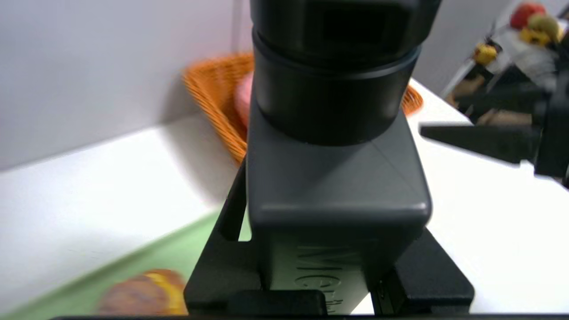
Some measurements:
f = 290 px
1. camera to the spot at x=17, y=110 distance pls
11.1 inches.
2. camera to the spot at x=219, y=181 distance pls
14.4 inches.
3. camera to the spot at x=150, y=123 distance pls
15.3 inches.
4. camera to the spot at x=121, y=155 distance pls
14.3 inches.
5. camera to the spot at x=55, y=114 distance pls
12.0 inches.
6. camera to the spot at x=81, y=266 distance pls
10.8 inches.
